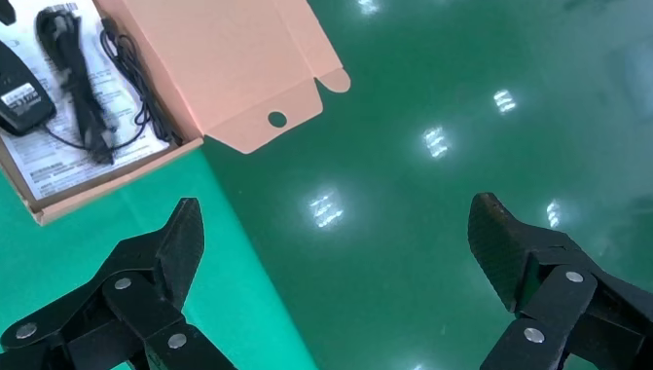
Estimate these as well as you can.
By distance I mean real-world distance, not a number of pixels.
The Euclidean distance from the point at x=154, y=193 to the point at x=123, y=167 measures 0.044 m.
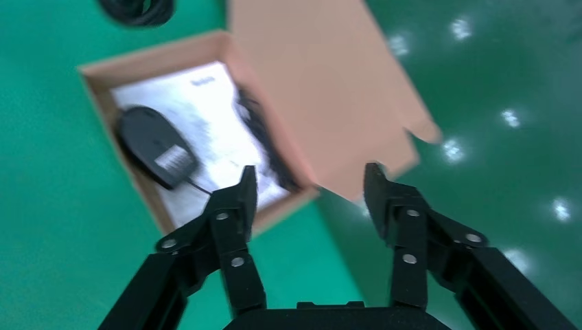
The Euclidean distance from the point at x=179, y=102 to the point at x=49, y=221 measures 0.200 m.
